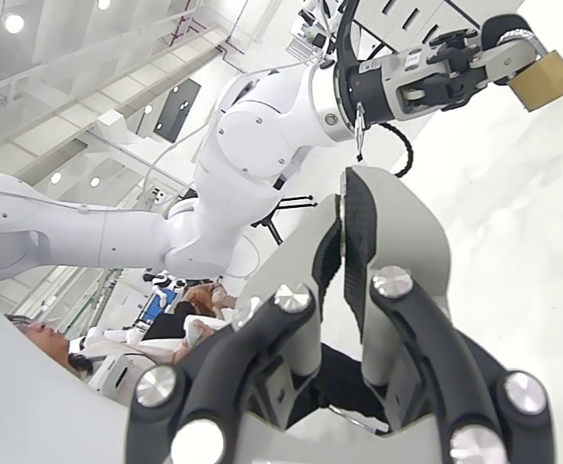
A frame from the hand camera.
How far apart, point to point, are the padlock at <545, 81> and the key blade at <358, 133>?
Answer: approx. 0.148 metres
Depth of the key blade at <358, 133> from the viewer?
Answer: approx. 0.322 metres
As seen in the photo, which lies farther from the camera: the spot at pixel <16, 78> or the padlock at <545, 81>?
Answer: the spot at pixel <16, 78>
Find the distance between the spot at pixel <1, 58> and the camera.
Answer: approx. 3.764 metres
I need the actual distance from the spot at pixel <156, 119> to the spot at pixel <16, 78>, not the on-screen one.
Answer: approx. 1.914 metres
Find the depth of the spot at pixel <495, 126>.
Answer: approx. 0.378 metres
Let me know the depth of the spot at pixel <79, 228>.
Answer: approx. 0.508 metres
